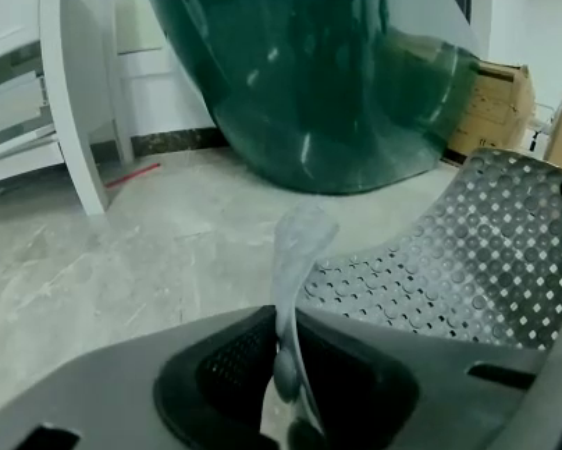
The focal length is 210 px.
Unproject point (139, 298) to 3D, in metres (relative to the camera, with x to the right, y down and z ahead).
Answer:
(-0.208, 0.113, 0.273)

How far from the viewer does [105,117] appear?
1.693ft

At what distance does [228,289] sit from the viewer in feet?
0.99

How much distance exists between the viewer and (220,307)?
0.906ft

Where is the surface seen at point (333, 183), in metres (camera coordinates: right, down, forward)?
(0.134, -0.106, 0.524)

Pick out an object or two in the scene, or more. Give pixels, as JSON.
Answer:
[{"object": "dark green bathtub", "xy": [295, 29]}]

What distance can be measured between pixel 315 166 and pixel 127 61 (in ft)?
2.74

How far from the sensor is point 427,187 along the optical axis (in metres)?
0.63

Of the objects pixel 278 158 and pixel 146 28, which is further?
pixel 146 28

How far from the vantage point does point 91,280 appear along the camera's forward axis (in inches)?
11.16

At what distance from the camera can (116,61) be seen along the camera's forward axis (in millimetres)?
523

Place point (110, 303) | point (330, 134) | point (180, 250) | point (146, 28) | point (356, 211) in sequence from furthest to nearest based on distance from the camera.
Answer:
point (146, 28) > point (356, 211) > point (330, 134) > point (180, 250) > point (110, 303)

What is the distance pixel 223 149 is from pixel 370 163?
0.63 metres

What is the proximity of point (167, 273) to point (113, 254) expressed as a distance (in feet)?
0.45

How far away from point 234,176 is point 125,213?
0.33 meters

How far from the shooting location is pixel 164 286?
0.30 meters

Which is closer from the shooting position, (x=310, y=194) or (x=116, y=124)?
(x=310, y=194)

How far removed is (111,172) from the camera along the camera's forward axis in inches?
26.04
